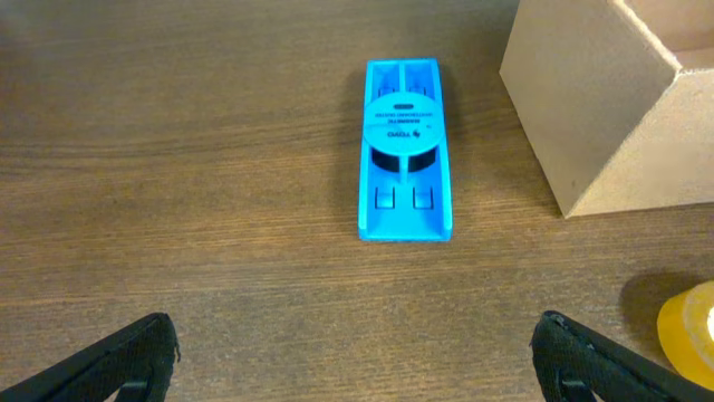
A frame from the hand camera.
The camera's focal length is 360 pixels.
- Is the tape roll located at (685, 319) located on the left relative to the gripper in this image?
- No.
- If we only count the gripper's forward direction, how far is the tape roll located at (685, 319) from the fingertips? No need to be exact.
- ~0.05 m.
